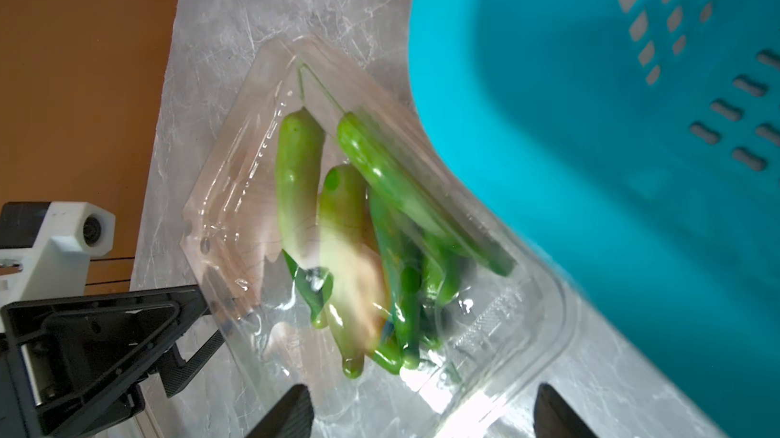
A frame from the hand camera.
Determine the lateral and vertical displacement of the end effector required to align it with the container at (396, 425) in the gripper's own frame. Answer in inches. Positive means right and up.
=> (-0.6, -4.0)
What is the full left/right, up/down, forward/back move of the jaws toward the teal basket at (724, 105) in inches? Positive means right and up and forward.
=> (4.2, 2.8, 2.2)
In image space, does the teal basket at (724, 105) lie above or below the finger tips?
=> above
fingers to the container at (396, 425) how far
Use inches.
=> 4.6
